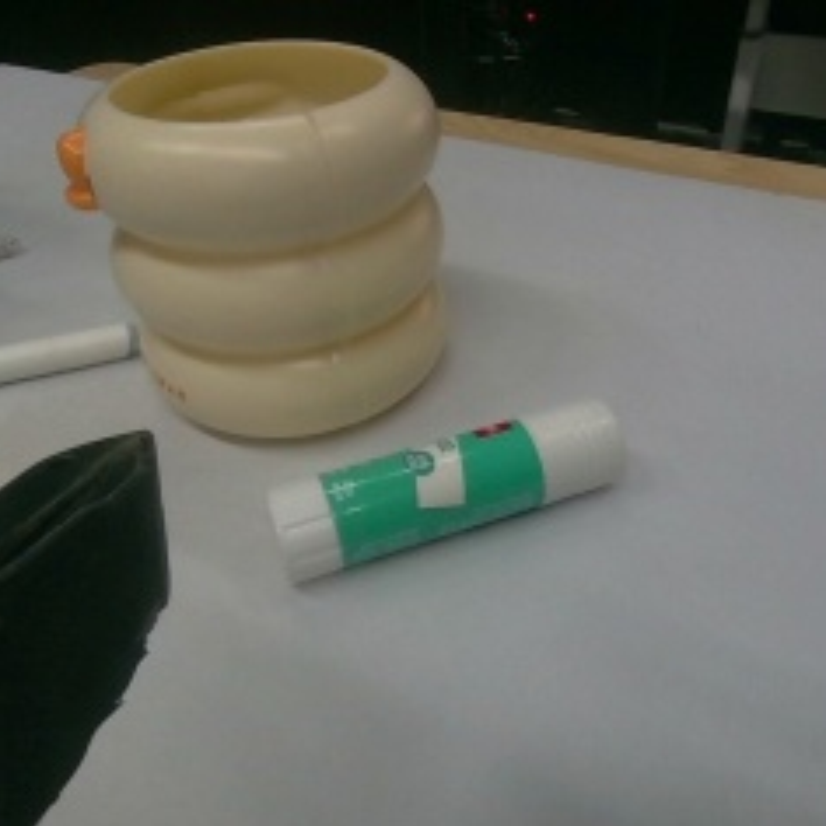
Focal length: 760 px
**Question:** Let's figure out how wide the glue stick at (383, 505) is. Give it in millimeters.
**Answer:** 24 millimeters

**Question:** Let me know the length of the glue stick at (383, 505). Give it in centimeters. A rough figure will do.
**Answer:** 9 centimeters

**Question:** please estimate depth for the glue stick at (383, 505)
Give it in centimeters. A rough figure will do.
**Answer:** 19 centimeters

